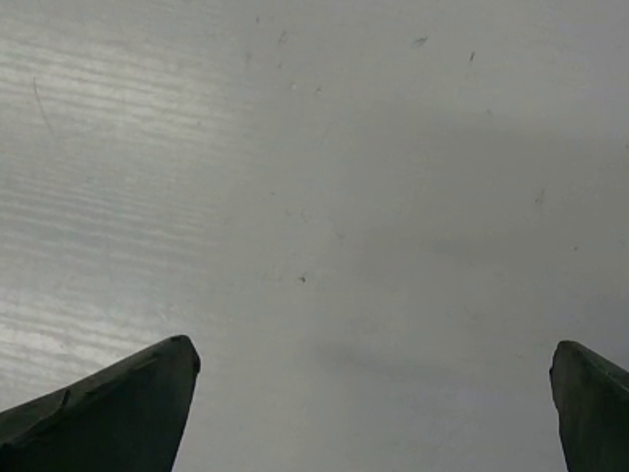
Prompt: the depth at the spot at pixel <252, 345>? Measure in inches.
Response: Roughly 9.5 inches.

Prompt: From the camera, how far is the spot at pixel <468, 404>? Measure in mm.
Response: Roughly 236 millimetres.

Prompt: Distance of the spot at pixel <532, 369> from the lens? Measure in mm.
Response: Roughly 234 millimetres.

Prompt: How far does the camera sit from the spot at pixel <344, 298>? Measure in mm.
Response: Roughly 238 millimetres.

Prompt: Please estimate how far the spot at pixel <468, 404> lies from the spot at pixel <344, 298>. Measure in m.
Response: Roughly 0.064 metres.

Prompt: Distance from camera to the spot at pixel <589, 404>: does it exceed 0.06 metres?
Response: Yes.

